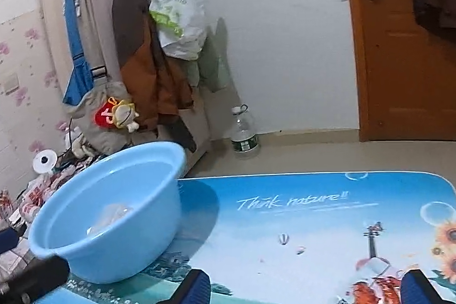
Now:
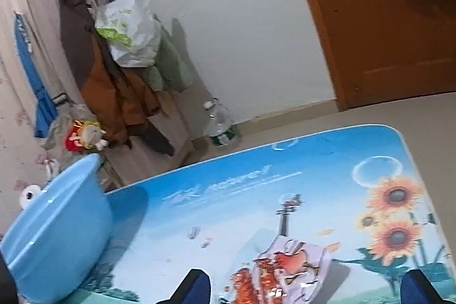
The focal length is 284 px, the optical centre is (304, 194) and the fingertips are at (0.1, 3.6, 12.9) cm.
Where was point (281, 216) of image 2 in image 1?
[368, 237]
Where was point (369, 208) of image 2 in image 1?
[436, 241]
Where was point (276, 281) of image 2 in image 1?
[395, 294]
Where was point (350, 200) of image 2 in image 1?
[421, 233]
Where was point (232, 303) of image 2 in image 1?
out of view
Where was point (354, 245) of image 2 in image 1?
[429, 267]
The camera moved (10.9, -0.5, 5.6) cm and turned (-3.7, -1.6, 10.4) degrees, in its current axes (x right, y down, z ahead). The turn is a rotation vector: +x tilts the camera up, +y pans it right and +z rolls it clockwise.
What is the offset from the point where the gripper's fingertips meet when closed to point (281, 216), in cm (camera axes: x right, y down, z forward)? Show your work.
Same point in image 1: (368, 237)
Lens distortion: small
Without the rotation = (368, 237) rotated by (3.7, 1.6, -10.4) degrees = (381, 206)
Disparity in x = 381 − 281 = 100 px
Pixels from centre = 381 − 304 = 77 px
Depth = (focal length × move right − pixels from centre × move ahead) / disparity = (284 × 10.9 − 77 × 5.6) / 100 = (3095.6 − 431.2) / 100 = 2664.4 / 100 = 26.6 cm
Right of the camera = (x − centre x) × depth / focal length = (281 − 304) × 26.6 / 284 = -2.2 cm
Down from the camera = (y − centre y) × depth / focal length = (216 − 194) × 26.6 / 284 = 2.1 cm
Offset = (right, down, depth) − fingertips = (-2.2, 2.1, 26.6) − (0.1, 3.6, 12.9) = (-2.3, -1.5, 13.7) cm
Is that point where the fingertips would close? no
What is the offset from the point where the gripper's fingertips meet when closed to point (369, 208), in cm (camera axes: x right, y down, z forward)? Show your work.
Same point in image 1: (436, 241)
Lens distortion: too large to triangulate
Estimated depth ≈ 23.6 cm
Right of the camera = (x − centre x) × depth / focal length = (369 − 304) × 23.6 / 284 = 5.4 cm
Down from the camera = (y − centre y) × depth / focal length = (208 − 194) × 23.6 / 284 = 1.2 cm
Offset = (right, down, depth) − fingertips = (5.4, 1.2, 23.6) − (0.1, 3.6, 12.9) = (5.3, -2.4, 10.7) cm
Is that point where the fingertips would close? no
